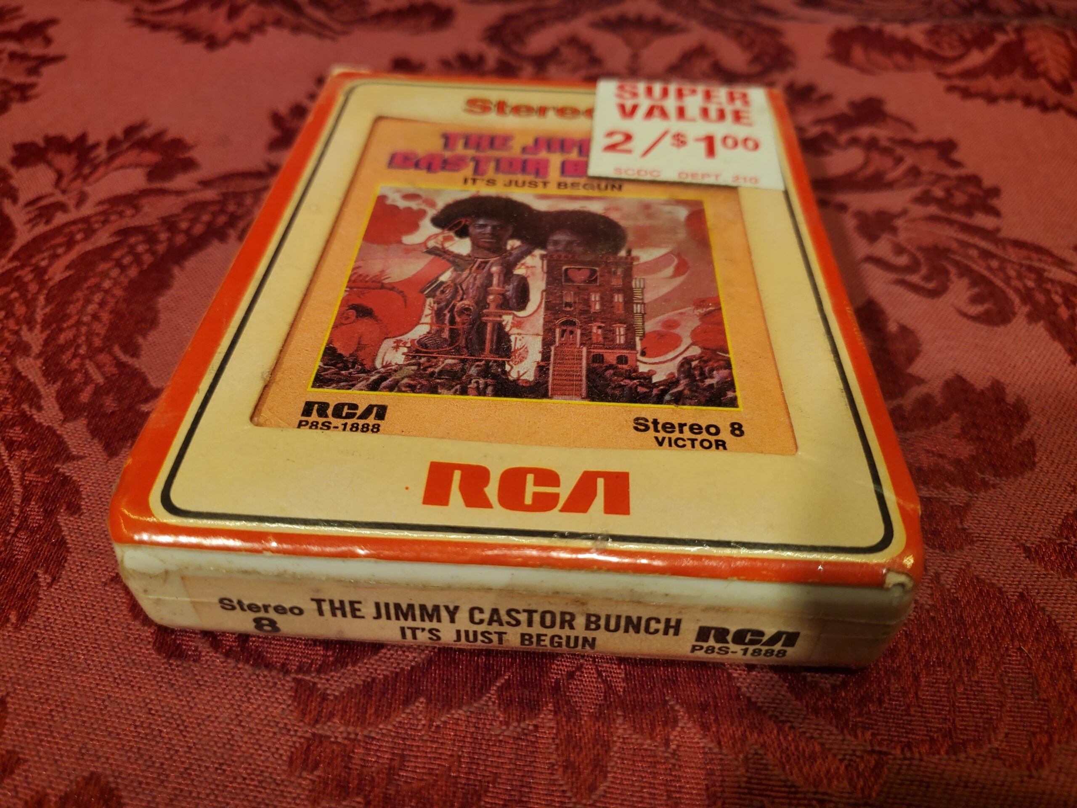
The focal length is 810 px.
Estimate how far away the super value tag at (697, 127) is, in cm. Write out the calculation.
Edges: (593, 125), (775, 139)
True span ≈ 3.9 cm
Span in the image = √((775 − 593)² + (139 − 125)²) = 183 px
Depth = focal length × true span / span in the image = 810 × 3.9 / 183 = 17.3 cm
